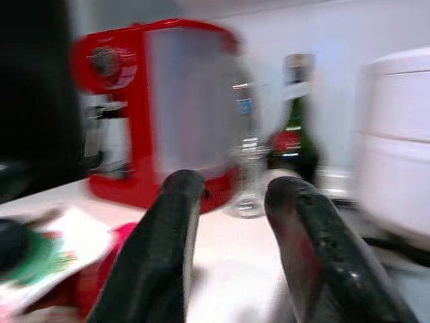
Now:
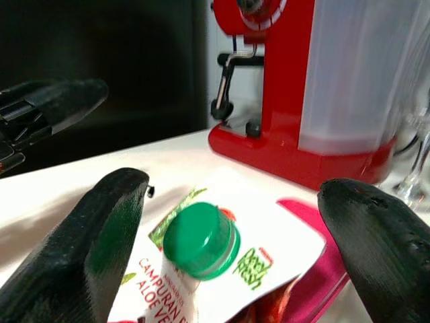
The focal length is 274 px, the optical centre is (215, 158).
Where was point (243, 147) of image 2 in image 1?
[117, 188]
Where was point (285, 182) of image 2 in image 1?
hidden
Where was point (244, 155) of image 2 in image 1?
[118, 195]
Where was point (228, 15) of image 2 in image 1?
[89, 76]
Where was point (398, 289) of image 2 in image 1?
on the gripper
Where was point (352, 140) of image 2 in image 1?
[199, 171]
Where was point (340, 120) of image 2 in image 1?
[188, 156]
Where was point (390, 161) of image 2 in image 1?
[234, 183]
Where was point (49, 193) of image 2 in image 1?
out of view
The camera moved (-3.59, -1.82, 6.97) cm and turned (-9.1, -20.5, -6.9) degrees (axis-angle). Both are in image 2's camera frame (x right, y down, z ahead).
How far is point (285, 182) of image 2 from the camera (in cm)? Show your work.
Same point in image 1: hidden, so can't triangulate
Depth by eye ~ 35.7 cm
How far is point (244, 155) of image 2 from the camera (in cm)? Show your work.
Same point in image 1: (118, 195)
Lens distortion: small
Corrected for the turn = (118, 195) rotated by (9.1, 20.5, 6.9) degrees = (219, 145)
Parallax in x = 219 - 244 = -25 px
Pixels from centre = 219 - 215 = 4 px
Depth = (focal length * move right - pixels from centre * move ahead) / parallax = (274 * (-3.59) - 4 * 6.97) / (-25) = (-983.66 - 27.88) / (-25) = -1011.54 / (-25) = 40.5 cm
